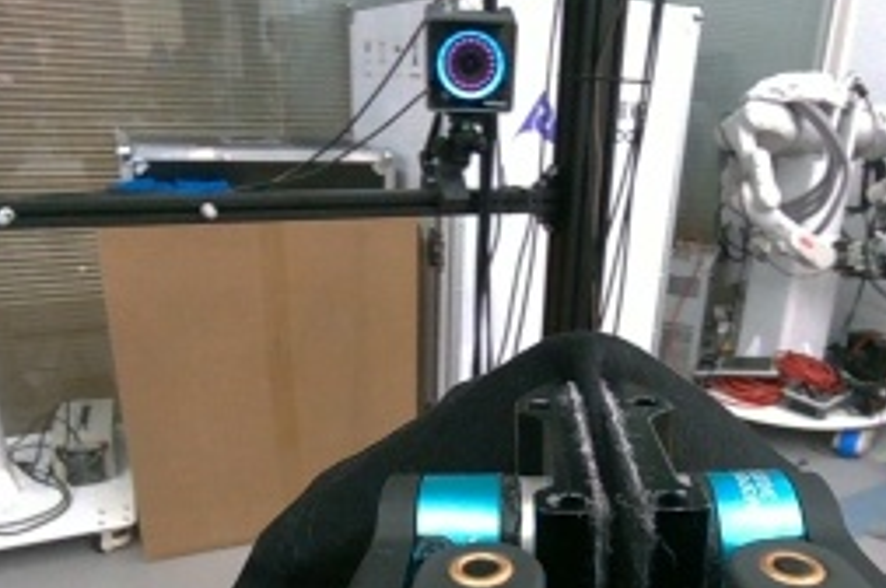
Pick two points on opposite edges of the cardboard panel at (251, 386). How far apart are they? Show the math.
Physical size: about 73.4 cm
Endpoints: (120, 395), (417, 376)
Size in pixels = sqrt((417 - 120)^2 + (395 - 376)^2) = 298 px
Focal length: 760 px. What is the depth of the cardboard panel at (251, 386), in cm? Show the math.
Depth = focal length * physical size / size in pixels = 760 * 73.4 / 298 = 187.2 cm
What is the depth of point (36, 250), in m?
2.187
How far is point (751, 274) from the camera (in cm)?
297.2
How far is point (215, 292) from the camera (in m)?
1.812
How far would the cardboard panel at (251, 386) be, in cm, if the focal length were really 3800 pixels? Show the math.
Depth = focal length * physical size / size in pixels = 3800 * 73.4 / 298 = 936.0 cm
